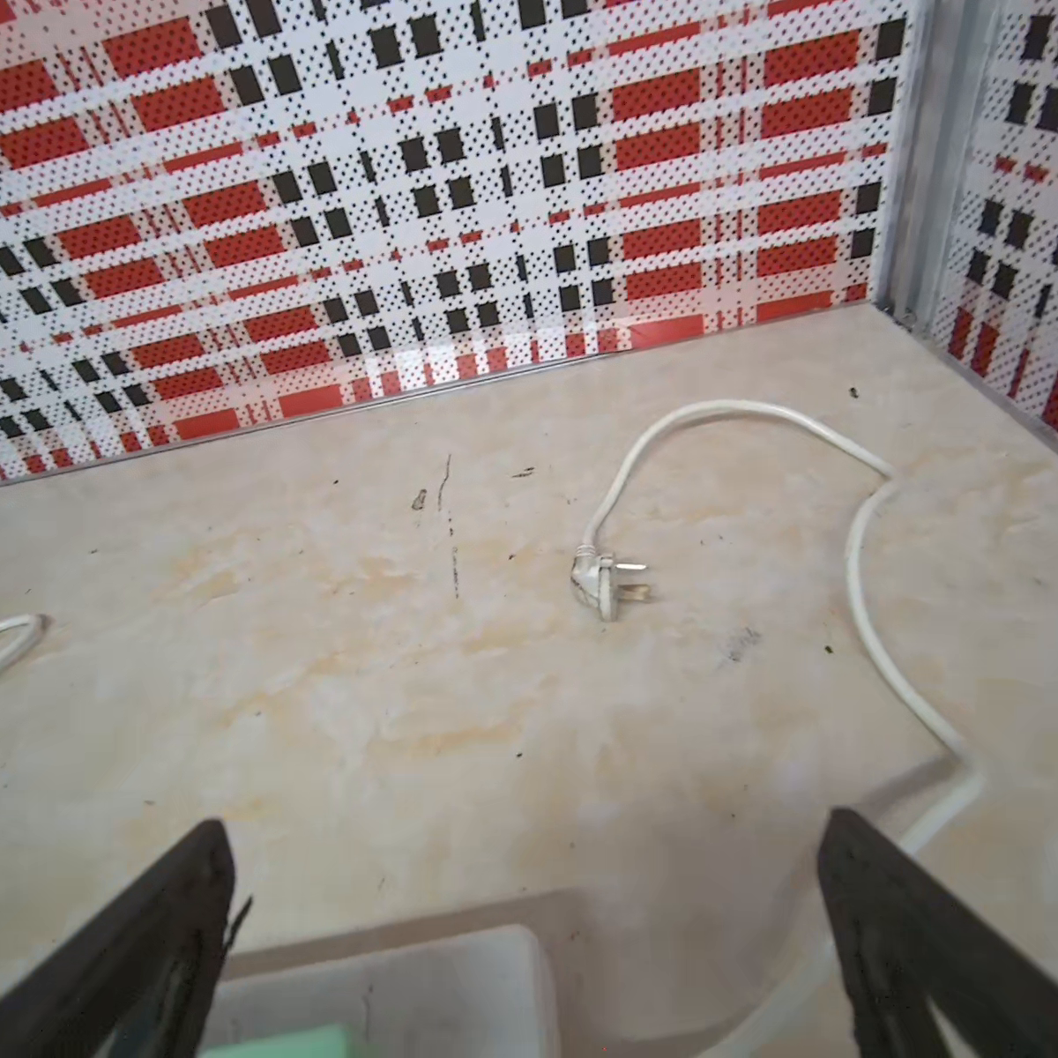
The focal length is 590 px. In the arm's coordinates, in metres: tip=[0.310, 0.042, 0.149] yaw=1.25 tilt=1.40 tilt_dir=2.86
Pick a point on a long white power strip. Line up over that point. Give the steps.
Long white power strip: pixel (599, 585)
Spot straight below the gripper: below the picture
Gap right in the picture ≈ 0.019 m
Gap up in the picture ≈ 0.169 m
Picture right, in the arm's axes = (cos(yaw), sin(yaw)) = (cos(1.25), sin(1.25)) = (0.315, 0.949)
Picture up, in the arm's axes = (-sin(yaw), cos(yaw)) = (-0.949, 0.315)
Move = gap right * picture right + gap up * picture up = 0.019 * (0.315, 0.949) + 0.169 * (-0.949, 0.315) = (-0.154, 0.071) m
Goal = tip + move = (0.310, 0.042) + (-0.154, 0.071) = (0.156, 0.113) m
Distance to move = sqrt((-0.154)^2 + 0.071^2) = 0.170 m
Lined up to begin with (within 0.02 m)? 0.170 >= 0.02, so no
